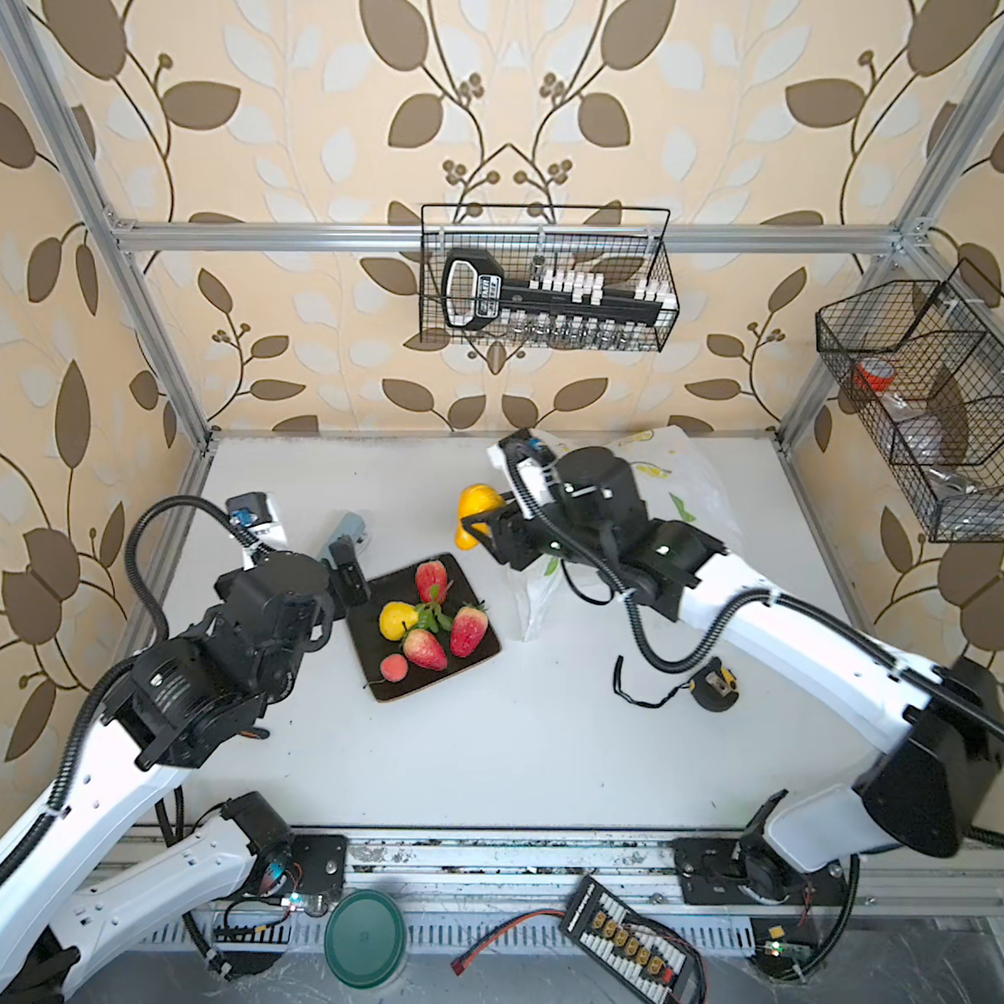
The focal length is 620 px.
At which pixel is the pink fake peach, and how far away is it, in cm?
(395, 667), 88.6 cm
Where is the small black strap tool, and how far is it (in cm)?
(714, 688), 86.9 cm
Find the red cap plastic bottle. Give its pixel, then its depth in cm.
(916, 429), 71.6 cm
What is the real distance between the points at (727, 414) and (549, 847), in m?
0.861
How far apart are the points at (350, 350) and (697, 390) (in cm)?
65.5
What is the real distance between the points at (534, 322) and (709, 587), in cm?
50.5
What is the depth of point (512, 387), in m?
1.176
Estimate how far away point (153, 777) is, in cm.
41.5
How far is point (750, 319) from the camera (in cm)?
105.4
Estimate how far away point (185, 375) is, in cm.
115.8
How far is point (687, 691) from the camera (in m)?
0.895
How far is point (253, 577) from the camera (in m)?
0.457
